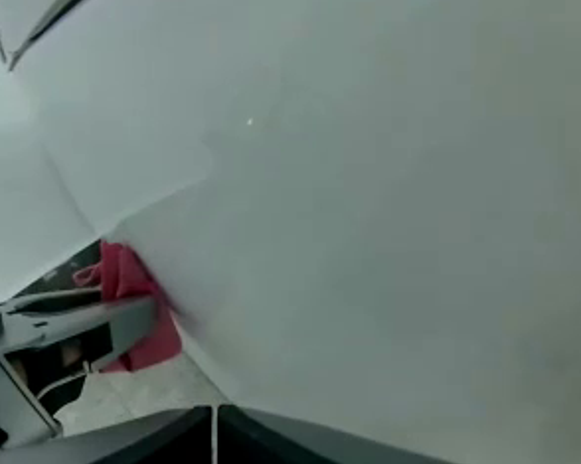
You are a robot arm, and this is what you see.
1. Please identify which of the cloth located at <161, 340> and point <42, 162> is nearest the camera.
The cloth located at <161, 340>.
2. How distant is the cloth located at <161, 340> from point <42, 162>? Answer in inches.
~16.2 inches.
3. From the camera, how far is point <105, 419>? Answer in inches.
~13.3 inches.
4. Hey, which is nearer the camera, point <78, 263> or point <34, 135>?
Point <34, 135>.
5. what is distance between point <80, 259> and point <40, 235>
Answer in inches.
~3.8 inches.
